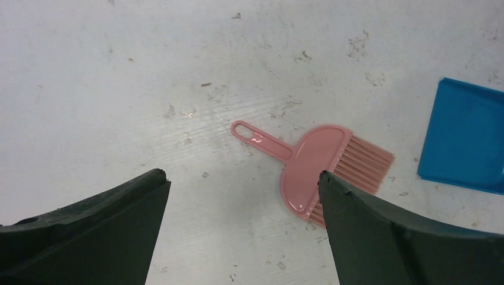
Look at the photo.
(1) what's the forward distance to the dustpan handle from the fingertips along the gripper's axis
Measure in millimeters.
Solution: 122 millimeters
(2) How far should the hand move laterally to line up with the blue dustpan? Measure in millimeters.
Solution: 266 millimeters to the right
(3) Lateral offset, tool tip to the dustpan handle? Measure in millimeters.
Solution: 19 millimeters to the right
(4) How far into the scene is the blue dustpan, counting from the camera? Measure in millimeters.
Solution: 314 millimeters
